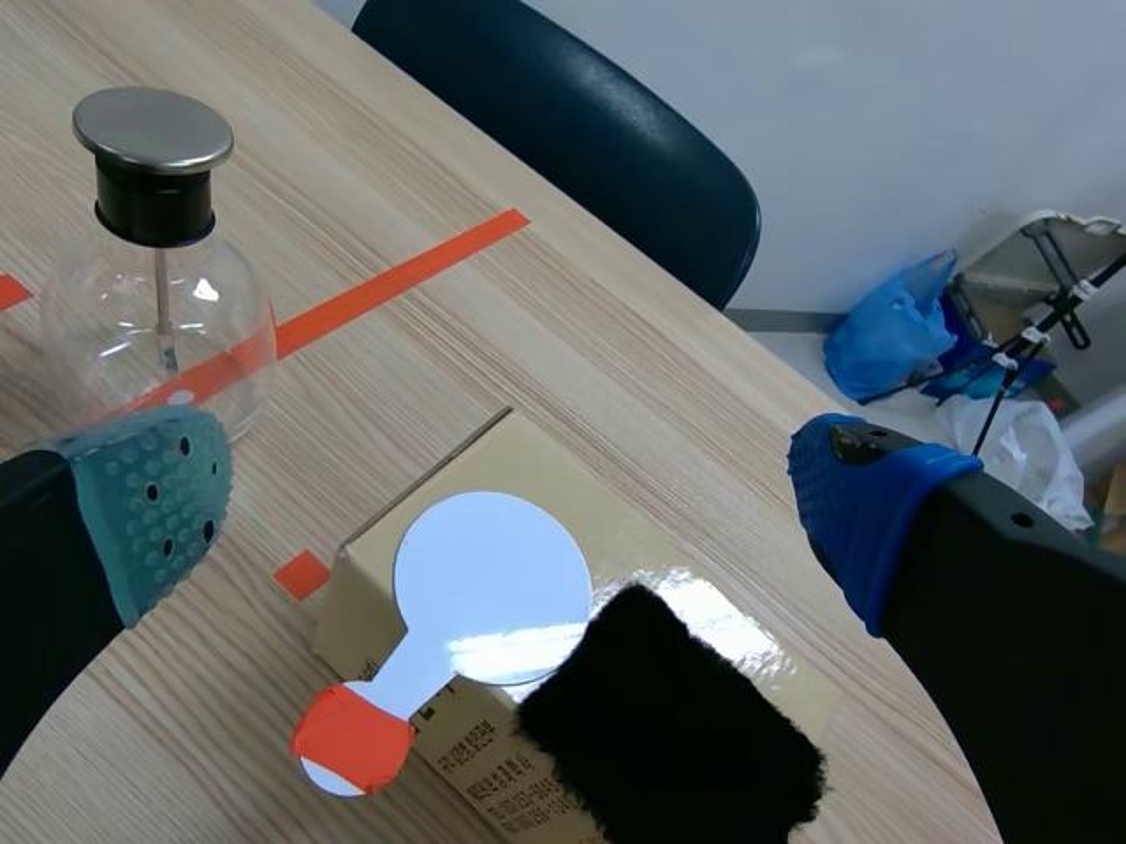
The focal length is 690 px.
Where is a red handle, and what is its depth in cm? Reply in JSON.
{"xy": [354, 737], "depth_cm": 19.2}
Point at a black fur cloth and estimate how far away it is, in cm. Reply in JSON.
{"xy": [678, 728], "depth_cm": 22.1}
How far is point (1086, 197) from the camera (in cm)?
178.2
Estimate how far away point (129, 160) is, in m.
0.227
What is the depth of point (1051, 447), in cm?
168.7
